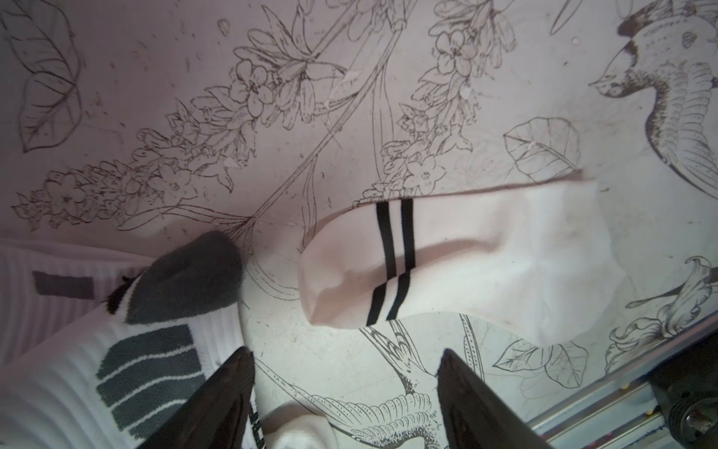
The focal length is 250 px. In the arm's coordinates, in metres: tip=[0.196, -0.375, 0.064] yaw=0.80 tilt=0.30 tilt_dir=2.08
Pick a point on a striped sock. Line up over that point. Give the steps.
Striped sock: at (505, 256)
Spot straight below the gripper: (339, 294)
Gap right in the image: about 0.099 m
Gap up in the image: about 0.020 m
Image right, in the arm's axes = (cos(yaw), sin(yaw)) = (cos(0.80), sin(0.80)) = (0.697, 0.717)
Image up, in the arm's axes = (-sin(yaw), cos(yaw)) = (-0.717, 0.697)
Move = gap right * image right + gap up * image up = 0.099 * (0.697, 0.717) + 0.020 * (-0.717, 0.697) = (0.055, 0.085) m
Goal = tip + move = (0.196, -0.375) + (0.055, 0.085) = (0.251, -0.290) m
Length of the move = sqrt(0.055^2 + 0.085^2) = 0.101 m
Lined up to begin with (within 0.02 m)? 0.101 >= 0.02, so no
